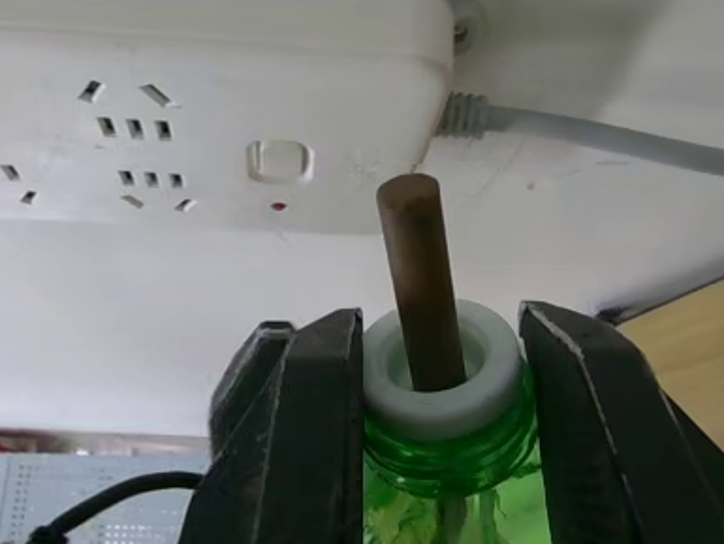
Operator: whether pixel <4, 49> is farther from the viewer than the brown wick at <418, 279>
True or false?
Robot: True
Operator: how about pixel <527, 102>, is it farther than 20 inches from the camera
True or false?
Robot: False
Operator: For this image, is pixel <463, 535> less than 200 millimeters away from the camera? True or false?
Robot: True
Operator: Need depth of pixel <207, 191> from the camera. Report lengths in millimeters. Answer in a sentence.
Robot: The z-distance from the camera to pixel <207, 191> is 193 millimeters.
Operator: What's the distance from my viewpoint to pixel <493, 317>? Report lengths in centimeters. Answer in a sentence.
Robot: The distance between the lens and pixel <493, 317> is 9.7 centimeters.
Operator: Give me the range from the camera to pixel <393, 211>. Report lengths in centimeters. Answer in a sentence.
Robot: Measured from the camera, pixel <393, 211> is 8.2 centimeters away.
